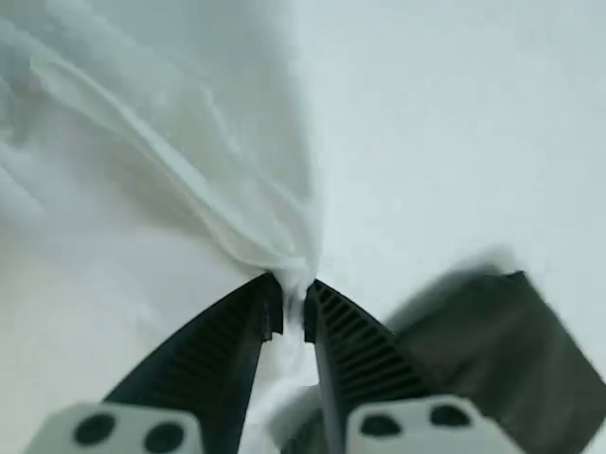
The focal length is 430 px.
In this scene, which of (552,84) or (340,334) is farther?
(552,84)

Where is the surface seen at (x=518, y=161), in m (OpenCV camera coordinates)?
(0.106, -0.034, 0.219)

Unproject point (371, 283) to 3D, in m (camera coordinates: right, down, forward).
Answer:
(0.031, 0.029, 0.222)

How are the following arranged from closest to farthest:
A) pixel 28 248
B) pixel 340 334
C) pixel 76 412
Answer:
pixel 76 412 < pixel 340 334 < pixel 28 248

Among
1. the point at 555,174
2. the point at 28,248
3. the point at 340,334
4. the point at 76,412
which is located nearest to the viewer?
the point at 76,412

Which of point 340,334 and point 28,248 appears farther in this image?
point 28,248

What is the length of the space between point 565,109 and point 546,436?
0.601ft

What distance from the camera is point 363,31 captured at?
19.0 centimetres

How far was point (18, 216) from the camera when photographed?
0.17 metres

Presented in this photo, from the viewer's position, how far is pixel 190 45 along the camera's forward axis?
153 millimetres

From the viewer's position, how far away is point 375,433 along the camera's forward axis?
65 millimetres

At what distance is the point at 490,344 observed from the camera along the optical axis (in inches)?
8.86

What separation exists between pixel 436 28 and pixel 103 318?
0.669 feet

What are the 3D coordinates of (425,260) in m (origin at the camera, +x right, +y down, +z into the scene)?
(0.060, 0.017, 0.224)

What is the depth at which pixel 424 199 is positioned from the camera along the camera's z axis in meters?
0.22

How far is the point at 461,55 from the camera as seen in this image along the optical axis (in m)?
0.20

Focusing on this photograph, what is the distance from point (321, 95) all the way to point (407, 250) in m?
0.09

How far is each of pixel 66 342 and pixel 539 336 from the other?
0.778 ft

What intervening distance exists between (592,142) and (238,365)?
0.22 m

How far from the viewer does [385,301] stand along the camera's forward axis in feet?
0.74

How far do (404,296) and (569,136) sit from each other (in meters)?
0.12

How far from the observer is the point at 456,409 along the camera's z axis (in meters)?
0.07

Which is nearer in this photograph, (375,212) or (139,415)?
(139,415)
